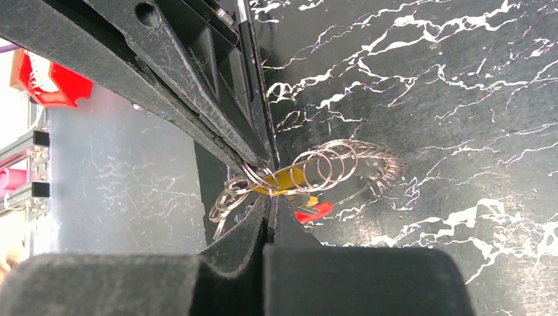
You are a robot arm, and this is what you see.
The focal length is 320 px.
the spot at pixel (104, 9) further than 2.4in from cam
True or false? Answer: True.
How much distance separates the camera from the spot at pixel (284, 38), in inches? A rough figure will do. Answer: 17in.
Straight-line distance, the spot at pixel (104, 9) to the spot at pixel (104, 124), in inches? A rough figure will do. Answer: 21in.
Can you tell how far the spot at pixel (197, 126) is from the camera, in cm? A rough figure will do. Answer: 14cm.
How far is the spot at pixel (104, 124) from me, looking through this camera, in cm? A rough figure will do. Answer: 59cm.
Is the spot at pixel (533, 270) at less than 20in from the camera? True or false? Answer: True.
